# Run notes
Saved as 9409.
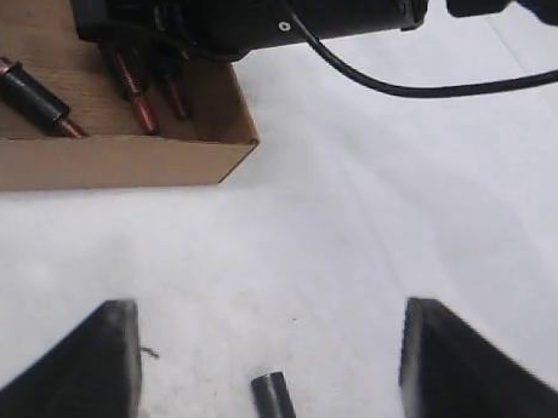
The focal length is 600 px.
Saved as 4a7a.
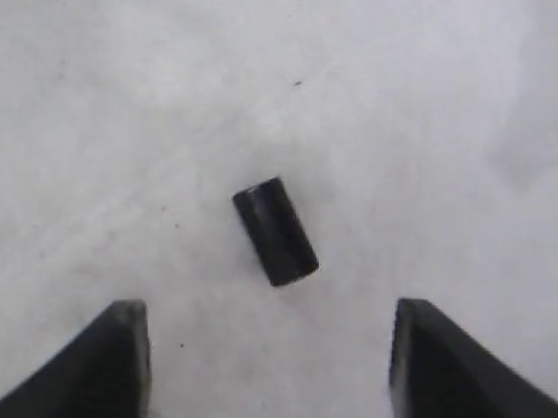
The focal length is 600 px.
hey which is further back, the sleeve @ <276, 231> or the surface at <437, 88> The surface at <437, 88>.
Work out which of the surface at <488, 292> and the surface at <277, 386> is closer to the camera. The surface at <277, 386>.
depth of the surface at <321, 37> 25.2cm.
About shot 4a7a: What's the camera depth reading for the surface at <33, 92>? 20.0cm.
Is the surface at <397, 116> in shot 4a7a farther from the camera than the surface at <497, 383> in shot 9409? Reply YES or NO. YES.
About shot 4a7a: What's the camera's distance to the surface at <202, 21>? 23.1cm.
